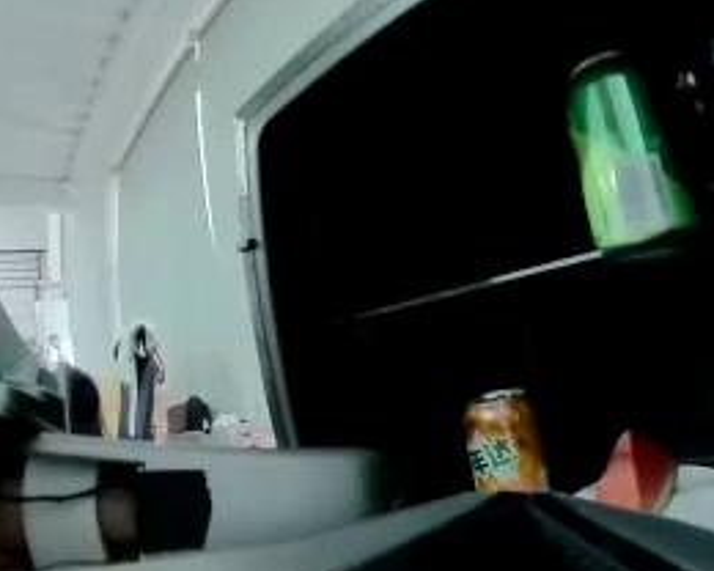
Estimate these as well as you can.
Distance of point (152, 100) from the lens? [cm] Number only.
261.2
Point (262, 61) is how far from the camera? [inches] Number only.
60.7
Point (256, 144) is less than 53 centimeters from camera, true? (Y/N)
Y.
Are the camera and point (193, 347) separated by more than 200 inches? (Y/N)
N.
